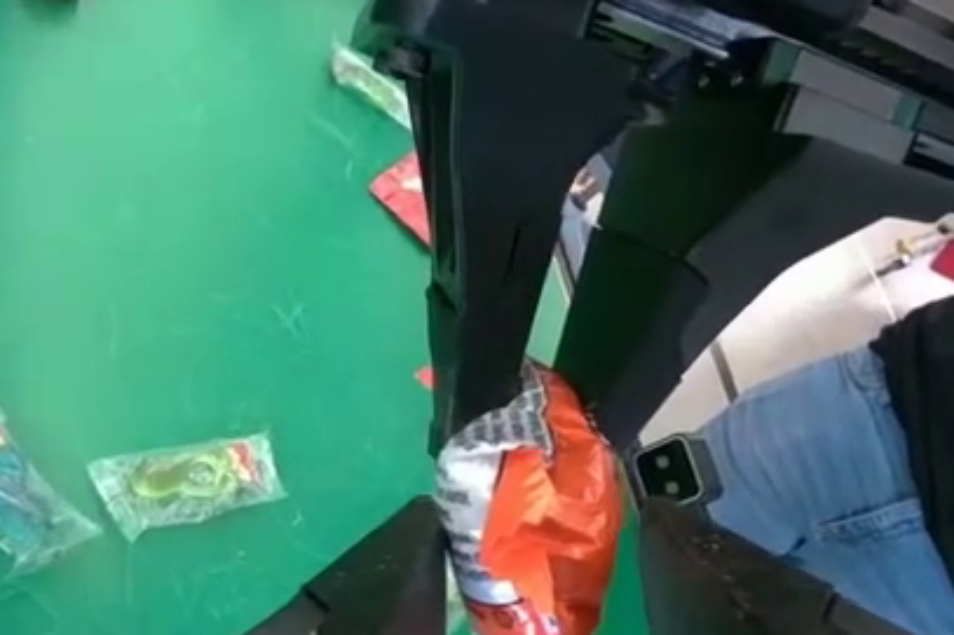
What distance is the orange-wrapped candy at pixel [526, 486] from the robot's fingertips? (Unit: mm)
23 mm
